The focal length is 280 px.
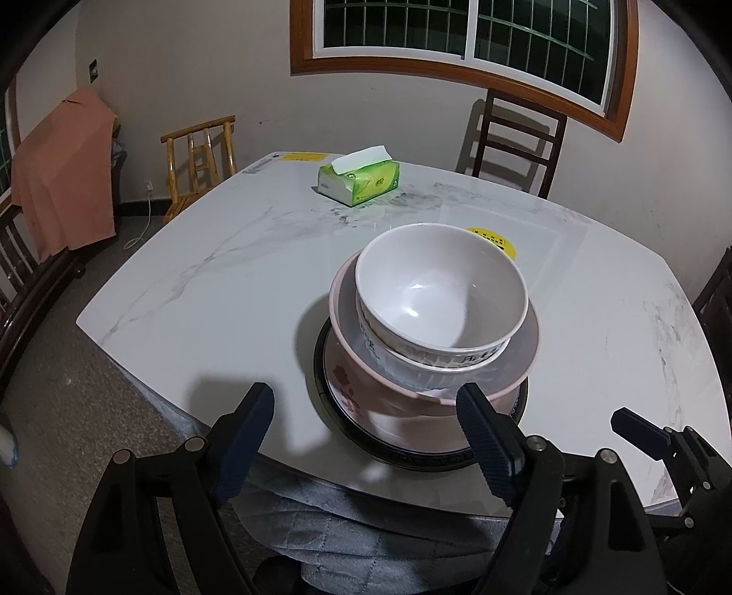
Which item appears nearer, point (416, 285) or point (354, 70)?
point (416, 285)

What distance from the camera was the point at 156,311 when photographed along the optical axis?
30.4cm

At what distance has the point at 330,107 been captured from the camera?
3.345ft

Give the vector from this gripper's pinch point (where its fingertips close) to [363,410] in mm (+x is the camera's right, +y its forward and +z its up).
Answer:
(0, 81, -42)

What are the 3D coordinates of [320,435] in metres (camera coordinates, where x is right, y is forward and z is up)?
(-0.037, 0.220, -0.105)

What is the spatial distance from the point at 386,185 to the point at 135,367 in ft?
1.666

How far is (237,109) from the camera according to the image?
106.4 centimetres

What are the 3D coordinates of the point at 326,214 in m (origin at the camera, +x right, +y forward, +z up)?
(-0.064, 0.456, 0.165)

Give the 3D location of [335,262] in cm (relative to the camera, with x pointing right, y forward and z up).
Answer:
(-3.9, 37.0, 6.5)

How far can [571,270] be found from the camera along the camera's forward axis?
1.277 feet

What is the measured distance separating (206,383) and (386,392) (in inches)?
7.54

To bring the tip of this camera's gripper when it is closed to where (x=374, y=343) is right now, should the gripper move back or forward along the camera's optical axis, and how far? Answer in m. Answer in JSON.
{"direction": "forward", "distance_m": 0.039}

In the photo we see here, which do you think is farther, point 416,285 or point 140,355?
point 140,355

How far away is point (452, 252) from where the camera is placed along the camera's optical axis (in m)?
0.217

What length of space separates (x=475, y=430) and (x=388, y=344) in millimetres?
79

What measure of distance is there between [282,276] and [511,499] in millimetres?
341

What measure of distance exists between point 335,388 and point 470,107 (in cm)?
122.4

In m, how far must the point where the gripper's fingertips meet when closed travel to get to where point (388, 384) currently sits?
0.024

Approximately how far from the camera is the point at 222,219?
17.95 inches

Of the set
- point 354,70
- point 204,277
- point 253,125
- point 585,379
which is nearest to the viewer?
point 585,379

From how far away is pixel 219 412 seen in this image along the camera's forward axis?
8.89 inches

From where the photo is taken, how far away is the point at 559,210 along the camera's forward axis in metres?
0.562

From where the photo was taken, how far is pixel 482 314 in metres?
0.203

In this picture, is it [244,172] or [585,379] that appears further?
[244,172]

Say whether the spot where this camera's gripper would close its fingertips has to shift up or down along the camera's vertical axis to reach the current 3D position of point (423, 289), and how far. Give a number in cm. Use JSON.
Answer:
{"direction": "up", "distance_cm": 5.3}

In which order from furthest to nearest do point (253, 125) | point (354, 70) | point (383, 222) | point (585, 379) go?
point (253, 125), point (354, 70), point (383, 222), point (585, 379)

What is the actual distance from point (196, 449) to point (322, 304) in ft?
0.840
